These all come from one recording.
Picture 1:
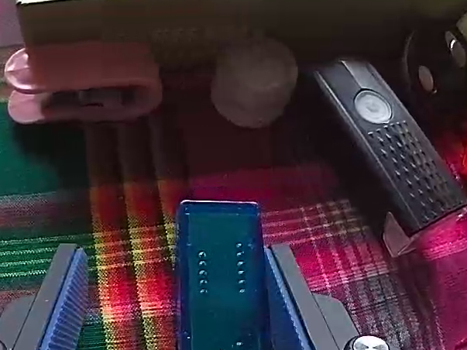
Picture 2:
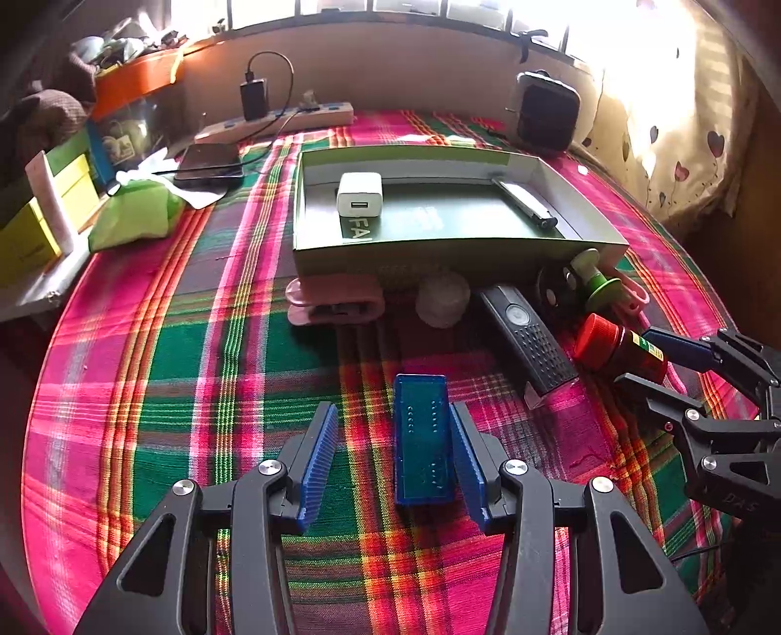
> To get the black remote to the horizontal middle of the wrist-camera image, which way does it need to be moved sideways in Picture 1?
left
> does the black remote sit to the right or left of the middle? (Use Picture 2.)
right
